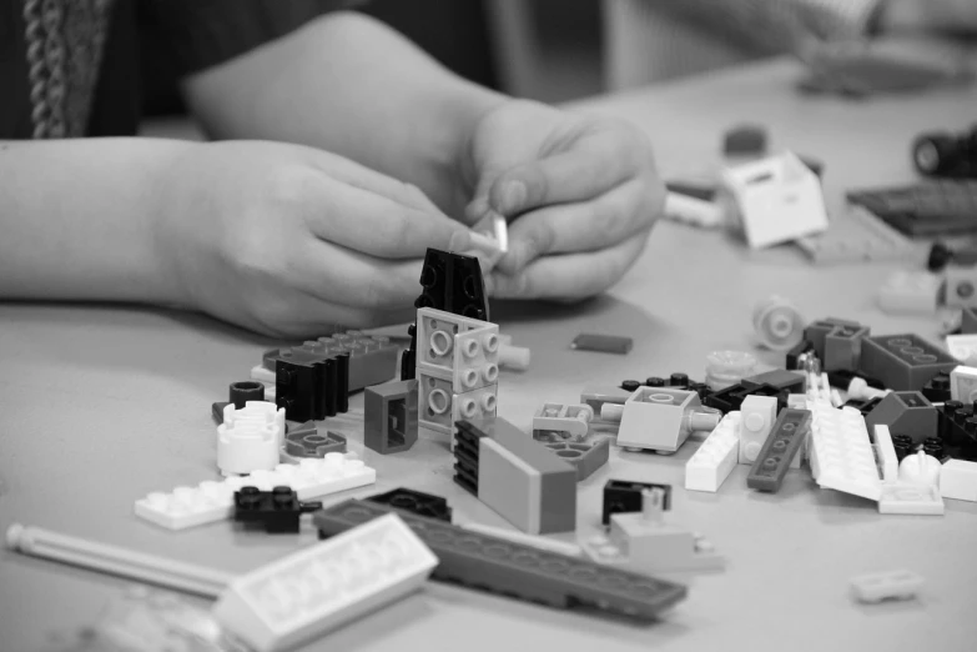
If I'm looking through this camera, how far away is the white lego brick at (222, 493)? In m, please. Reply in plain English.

The distance from the camera to the white lego brick at (222, 493) is 0.417m.

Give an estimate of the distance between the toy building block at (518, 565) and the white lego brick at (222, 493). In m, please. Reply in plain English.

The real-world distance between the toy building block at (518, 565) and the white lego brick at (222, 493) is approximately 0.072m.

